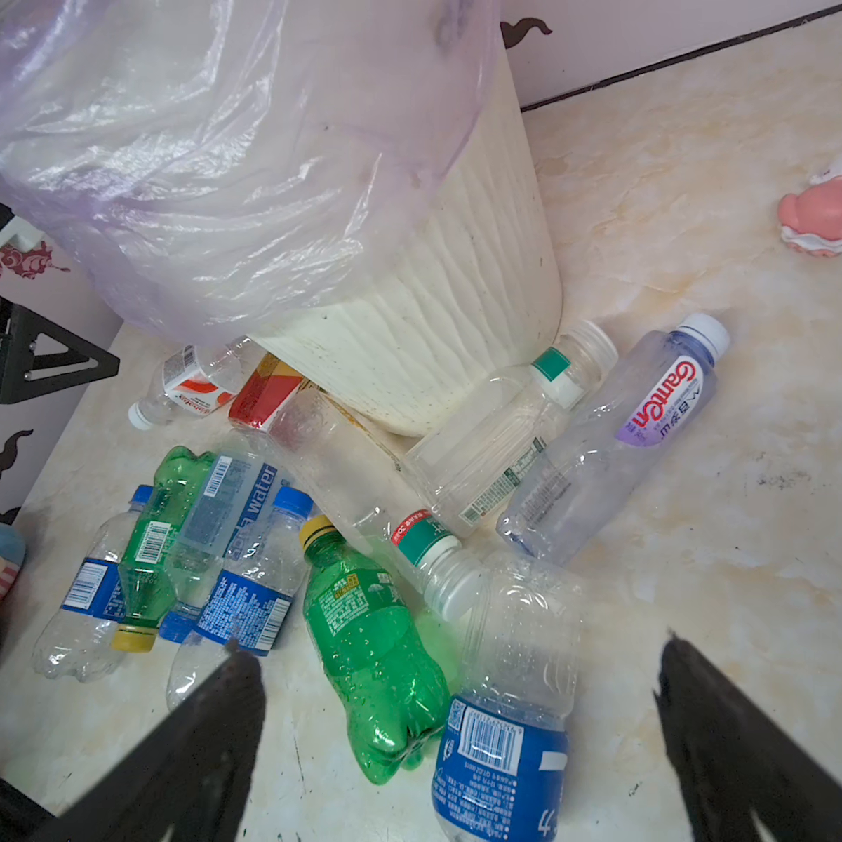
Question: So how far away from us is the blue-labelled bottle at pixel (506, 743) in this picture? Use inches. Roughly is fine.
Answer: 9 inches.

Question: distance left right from fingers to the green bottle at pixel (374, 656)? Use inches. Roughly is fine.
Answer: Left 2 inches.

Question: Horizontal and vertical move so the jaws point at the blue-labelled bottle at pixel (506, 743)? Use inches. Roughly is fine.
Answer: Right 1 inch; down 6 inches.

Question: If the gripper moves 3 inches in the direction it points, is it still short of the green bottle at pixel (374, 656), or not? (yes/no)
Answer: Yes.

